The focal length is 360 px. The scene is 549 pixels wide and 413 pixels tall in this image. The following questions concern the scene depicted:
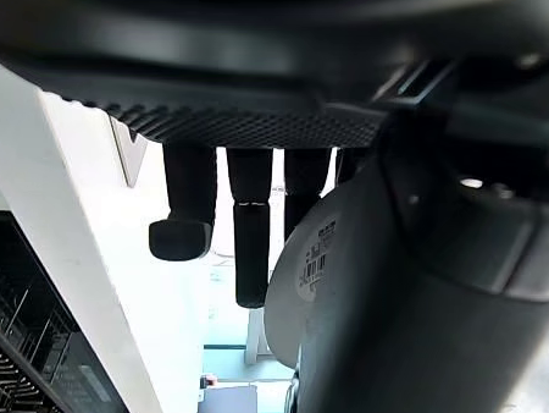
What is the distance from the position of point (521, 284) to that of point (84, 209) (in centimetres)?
22.0

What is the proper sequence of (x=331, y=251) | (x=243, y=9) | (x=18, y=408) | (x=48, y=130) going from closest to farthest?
(x=243, y=9), (x=331, y=251), (x=48, y=130), (x=18, y=408)

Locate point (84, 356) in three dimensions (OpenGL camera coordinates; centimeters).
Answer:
(-21.7, -17.0, -39.7)

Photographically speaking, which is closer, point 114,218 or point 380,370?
point 380,370

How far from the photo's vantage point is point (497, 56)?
45 mm

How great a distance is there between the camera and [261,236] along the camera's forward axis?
0.515 feet

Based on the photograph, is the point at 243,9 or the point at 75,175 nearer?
the point at 243,9

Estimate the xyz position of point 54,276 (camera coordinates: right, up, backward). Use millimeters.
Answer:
(-148, -47, -239)

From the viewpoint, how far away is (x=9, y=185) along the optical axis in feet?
0.631

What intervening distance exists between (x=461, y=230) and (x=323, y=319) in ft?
0.093

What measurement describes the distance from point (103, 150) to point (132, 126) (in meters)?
0.185

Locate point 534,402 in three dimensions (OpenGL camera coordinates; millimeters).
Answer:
(69, -52, -90)

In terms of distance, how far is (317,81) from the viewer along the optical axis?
49mm

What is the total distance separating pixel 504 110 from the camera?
0.150ft

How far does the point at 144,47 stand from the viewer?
0.045 m

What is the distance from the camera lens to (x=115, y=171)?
27.0 centimetres

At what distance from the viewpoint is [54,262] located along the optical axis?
0.758 ft

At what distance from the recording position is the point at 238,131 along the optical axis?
0.088m

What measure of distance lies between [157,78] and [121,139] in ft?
0.805

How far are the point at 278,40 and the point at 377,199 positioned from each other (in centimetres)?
2.2

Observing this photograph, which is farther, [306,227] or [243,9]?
[306,227]

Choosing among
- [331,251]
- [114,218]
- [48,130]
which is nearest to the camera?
[331,251]
